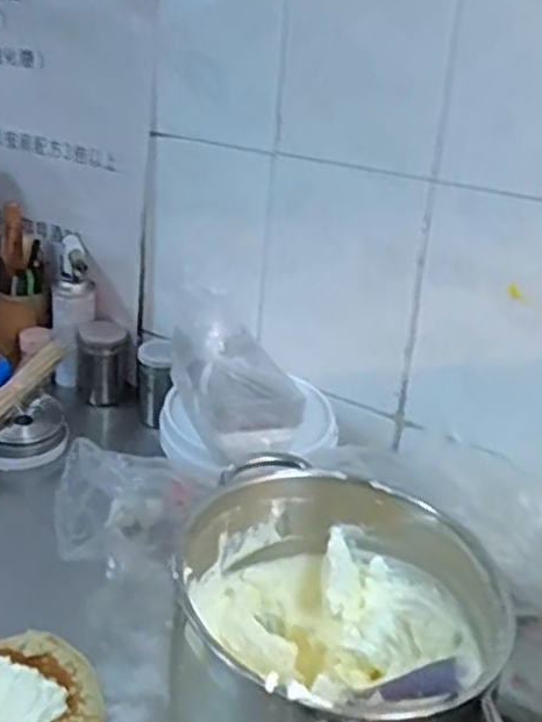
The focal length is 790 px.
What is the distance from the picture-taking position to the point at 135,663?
2.518ft

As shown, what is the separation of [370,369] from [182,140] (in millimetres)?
376

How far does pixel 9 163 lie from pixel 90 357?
1.094 ft

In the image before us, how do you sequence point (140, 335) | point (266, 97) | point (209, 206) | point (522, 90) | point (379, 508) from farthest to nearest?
1. point (140, 335)
2. point (209, 206)
3. point (266, 97)
4. point (522, 90)
5. point (379, 508)

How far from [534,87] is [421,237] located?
19.8 cm

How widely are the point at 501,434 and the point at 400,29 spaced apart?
1.527 feet

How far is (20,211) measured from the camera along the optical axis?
3.842ft

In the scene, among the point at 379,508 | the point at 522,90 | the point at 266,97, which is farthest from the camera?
the point at 266,97

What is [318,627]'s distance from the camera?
73.6 cm

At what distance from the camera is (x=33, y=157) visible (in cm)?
114.4

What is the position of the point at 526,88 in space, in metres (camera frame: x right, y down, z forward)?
(0.257, -0.276, 0.796)

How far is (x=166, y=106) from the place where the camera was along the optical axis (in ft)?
3.20

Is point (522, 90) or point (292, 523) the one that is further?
point (522, 90)

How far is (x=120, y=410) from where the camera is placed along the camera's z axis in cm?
116.4

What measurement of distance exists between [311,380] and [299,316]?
8.4cm

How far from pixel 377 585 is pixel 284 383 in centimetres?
21.7

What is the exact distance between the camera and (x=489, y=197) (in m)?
0.86

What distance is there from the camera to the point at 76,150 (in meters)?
1.08

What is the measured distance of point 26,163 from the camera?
1.16 meters

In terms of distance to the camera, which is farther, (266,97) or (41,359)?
(41,359)

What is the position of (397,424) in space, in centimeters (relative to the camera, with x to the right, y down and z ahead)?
(14.9, 7.2, 100.3)

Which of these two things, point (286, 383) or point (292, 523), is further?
point (286, 383)

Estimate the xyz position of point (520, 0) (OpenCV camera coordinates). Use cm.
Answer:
(24.4, -35.3, 75.8)
